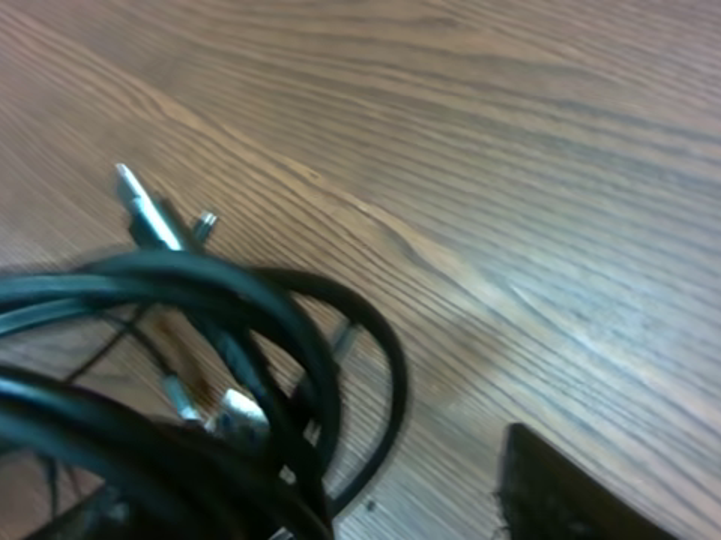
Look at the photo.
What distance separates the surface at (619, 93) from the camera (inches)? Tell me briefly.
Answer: 10 in from the camera.
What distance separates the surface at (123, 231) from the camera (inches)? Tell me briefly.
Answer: 13 in from the camera.
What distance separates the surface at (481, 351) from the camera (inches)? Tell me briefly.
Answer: 10 in from the camera.
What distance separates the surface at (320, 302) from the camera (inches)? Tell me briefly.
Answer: 10 in from the camera.
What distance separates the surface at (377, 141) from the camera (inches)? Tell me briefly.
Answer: 11 in from the camera.
